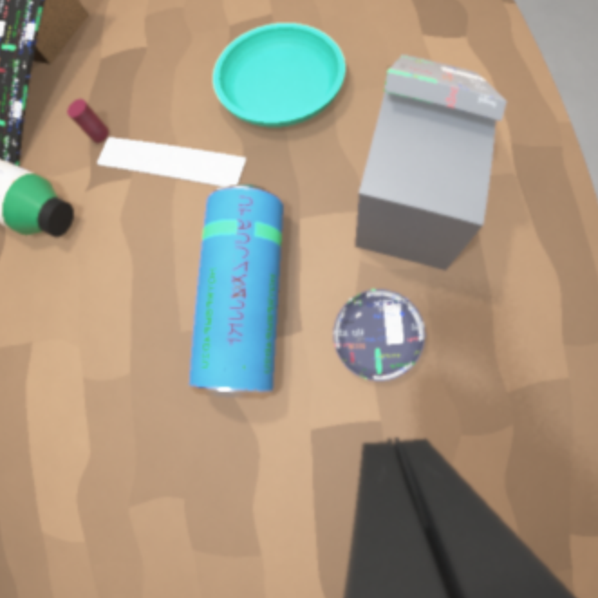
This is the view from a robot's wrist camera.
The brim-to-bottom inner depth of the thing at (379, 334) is 0.8 centimetres.
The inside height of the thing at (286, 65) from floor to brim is 1.9 centimetres.
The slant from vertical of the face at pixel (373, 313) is 89°.
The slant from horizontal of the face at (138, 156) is 0°.
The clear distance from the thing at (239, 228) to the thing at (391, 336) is 3.8 centimetres.
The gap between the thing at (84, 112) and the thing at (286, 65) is 10.6 centimetres.
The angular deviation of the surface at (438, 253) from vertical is 0°.
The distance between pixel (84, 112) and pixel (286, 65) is 17.5 centimetres.
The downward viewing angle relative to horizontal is 77°.
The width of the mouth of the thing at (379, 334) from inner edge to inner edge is 5.9 centimetres.
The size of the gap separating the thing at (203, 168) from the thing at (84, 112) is 0.5 centimetres.
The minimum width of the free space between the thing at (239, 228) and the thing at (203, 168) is 1.9 centimetres.
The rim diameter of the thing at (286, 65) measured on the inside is 9.8 centimetres.
